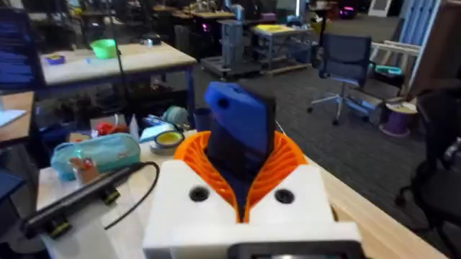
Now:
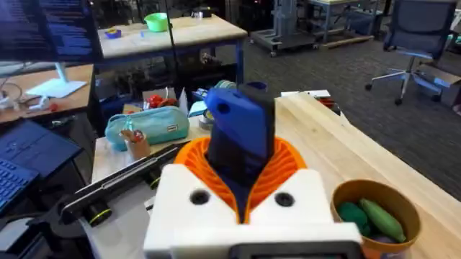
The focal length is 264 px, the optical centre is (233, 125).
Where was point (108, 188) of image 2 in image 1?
[67, 205]
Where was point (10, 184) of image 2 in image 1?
out of view
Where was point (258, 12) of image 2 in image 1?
[208, 40]
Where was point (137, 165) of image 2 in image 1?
[93, 185]
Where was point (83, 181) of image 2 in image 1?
[19, 219]
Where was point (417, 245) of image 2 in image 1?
hidden
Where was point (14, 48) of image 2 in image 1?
out of view
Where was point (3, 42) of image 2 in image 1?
out of view
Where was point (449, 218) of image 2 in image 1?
[366, 217]
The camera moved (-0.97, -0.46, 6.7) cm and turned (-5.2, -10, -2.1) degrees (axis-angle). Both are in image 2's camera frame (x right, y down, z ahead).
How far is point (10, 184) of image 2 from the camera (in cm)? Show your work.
Same point in image 1: out of view, so can't triangulate
Depth ≈ 65.7 cm
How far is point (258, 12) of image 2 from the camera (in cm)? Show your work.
Same point in image 1: (208, 40)
Lens distortion: small
Corrected for the turn = (208, 40) rotated by (5.2, 10, 2.1) degrees = (258, 13)
Shift in y = 13 - 12 = 1 px, too small to triangulate
Depth ≈ 453.3 cm
